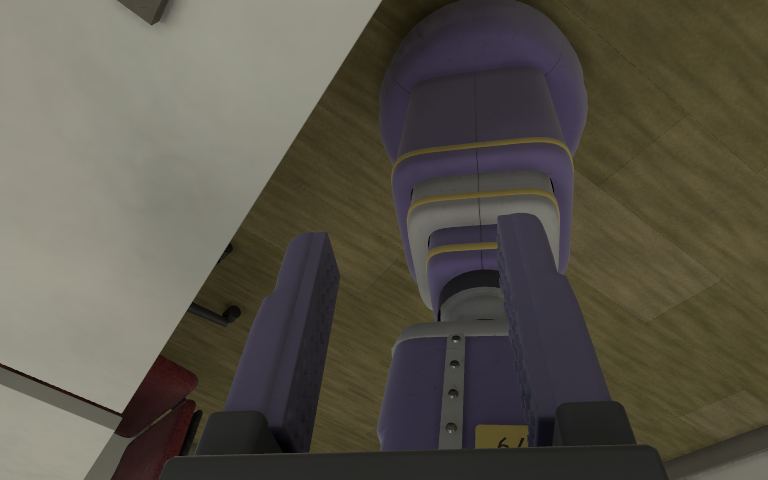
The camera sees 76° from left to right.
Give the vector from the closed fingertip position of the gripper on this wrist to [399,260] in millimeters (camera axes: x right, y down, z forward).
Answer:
(40, 61, 1370)

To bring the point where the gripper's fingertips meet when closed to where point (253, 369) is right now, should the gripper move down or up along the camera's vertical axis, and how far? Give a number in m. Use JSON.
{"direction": "down", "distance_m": 0.023}

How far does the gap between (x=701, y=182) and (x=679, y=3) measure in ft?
1.473

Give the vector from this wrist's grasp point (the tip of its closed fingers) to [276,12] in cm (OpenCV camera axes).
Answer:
(-8.5, -16.6, 22.2)

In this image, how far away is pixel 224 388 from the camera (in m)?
2.102

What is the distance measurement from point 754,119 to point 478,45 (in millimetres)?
696

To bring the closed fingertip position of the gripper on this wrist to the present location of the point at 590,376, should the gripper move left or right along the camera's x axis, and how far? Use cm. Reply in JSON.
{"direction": "right", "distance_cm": 2.7}

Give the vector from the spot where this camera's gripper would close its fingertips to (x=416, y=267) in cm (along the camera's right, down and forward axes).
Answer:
(3.9, 3.8, 57.5)

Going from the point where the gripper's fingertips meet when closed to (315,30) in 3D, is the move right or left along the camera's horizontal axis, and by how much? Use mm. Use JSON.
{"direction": "left", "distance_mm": 58}

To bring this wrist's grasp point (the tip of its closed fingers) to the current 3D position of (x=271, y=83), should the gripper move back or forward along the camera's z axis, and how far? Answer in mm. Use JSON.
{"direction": "forward", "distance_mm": 257}

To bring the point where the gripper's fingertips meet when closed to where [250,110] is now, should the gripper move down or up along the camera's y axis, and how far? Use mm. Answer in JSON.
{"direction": "up", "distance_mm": 109}

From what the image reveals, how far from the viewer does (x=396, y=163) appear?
71.9 centimetres

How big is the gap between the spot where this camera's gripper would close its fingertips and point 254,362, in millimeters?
53

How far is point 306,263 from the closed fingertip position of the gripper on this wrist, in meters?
0.029

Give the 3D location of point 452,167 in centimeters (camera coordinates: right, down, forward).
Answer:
(9.6, -10.1, 68.3)

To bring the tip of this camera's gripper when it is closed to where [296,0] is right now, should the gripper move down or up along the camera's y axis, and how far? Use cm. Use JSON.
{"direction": "up", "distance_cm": 17.1}

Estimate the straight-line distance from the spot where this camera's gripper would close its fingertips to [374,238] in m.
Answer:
1.328

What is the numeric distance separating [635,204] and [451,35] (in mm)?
709

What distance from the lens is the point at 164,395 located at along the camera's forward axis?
1.291 m

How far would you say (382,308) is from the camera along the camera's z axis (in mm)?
1648
